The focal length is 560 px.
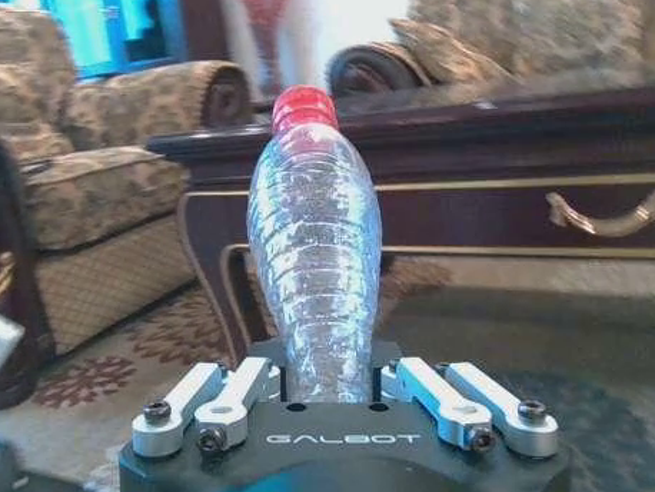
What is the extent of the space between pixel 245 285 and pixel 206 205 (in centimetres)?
16.4

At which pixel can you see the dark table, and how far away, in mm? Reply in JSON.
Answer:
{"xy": [647, 132], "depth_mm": 643}

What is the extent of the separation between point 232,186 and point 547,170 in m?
0.48

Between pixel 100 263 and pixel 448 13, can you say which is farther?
pixel 448 13

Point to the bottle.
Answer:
[313,253]

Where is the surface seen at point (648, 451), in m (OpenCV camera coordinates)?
(0.455, 0.291, 0.828)

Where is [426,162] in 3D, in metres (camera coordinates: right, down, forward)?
(0.134, -0.114, 0.765)

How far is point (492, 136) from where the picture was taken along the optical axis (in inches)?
28.07

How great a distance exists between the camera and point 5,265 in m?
1.10

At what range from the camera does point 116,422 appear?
41.44 inches

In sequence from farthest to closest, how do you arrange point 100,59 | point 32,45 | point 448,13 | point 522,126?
point 100,59
point 448,13
point 32,45
point 522,126

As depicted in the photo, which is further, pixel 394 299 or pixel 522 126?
pixel 394 299

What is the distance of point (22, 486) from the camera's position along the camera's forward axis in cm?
28.5

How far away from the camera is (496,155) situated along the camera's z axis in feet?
2.37

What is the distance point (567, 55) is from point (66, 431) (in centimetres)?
200.4

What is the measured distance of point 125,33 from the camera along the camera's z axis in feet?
10.17

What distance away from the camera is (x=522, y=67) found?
2.16 metres

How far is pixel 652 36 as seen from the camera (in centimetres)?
206.7

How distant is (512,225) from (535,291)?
2.401ft
